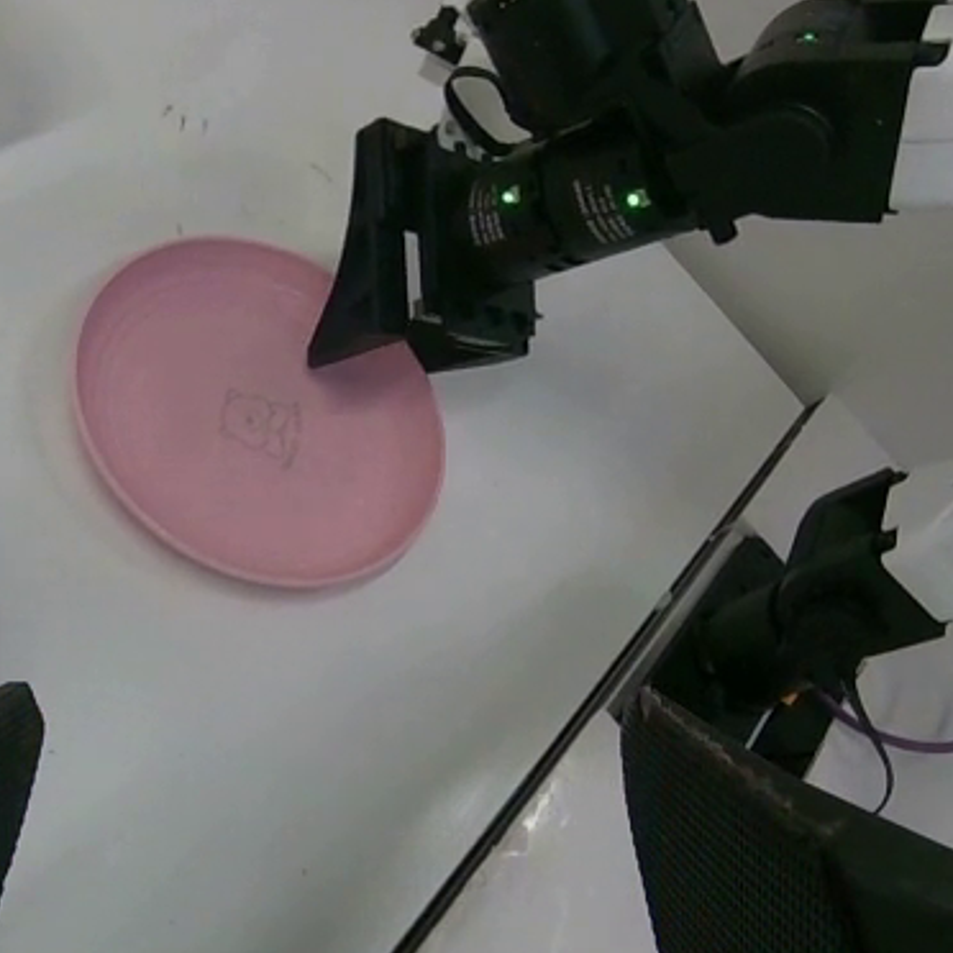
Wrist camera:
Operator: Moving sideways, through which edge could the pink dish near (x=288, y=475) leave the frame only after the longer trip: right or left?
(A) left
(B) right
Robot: (B) right
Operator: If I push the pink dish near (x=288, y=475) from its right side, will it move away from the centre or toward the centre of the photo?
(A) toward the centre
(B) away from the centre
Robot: (B) away from the centre
